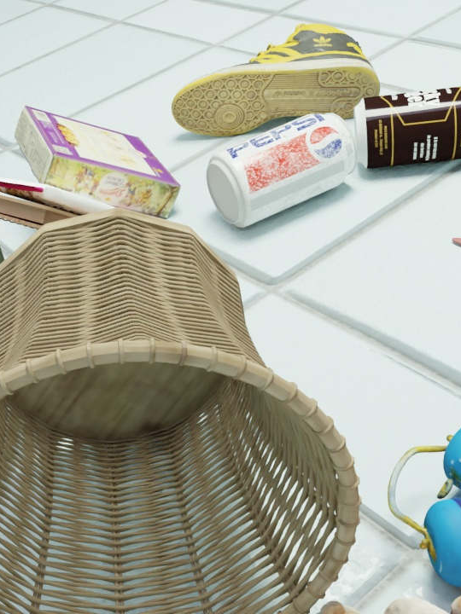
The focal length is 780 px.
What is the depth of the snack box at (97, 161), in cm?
84.2
